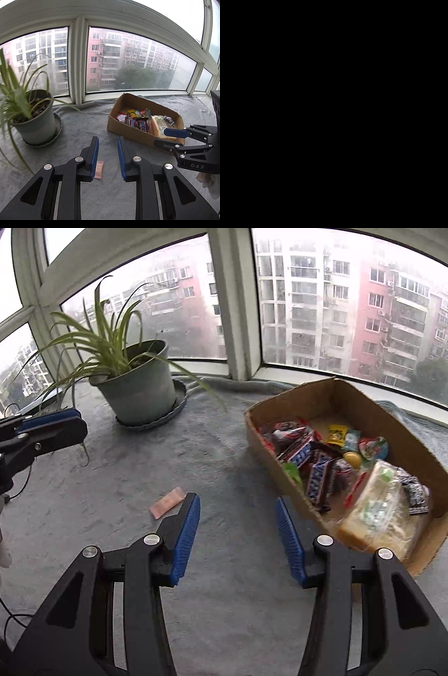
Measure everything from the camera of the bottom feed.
The point at x=224, y=556 and the pink candy at x=168, y=504: which is further from the camera?

the pink candy at x=168, y=504

Would the box at x=389, y=421 be farther from the viewpoint than the point at x=286, y=609? Reply YES or NO.

YES

Depth reading at the point at x=193, y=398 in inches?

15.5 inches

